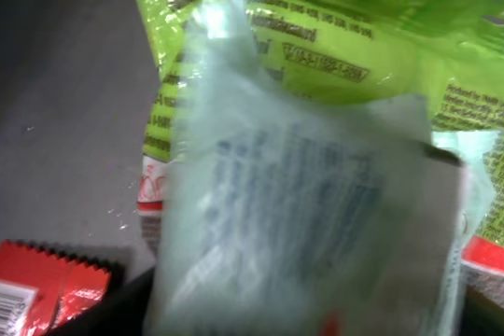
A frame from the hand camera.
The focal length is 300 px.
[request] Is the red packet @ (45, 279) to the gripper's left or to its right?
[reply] left
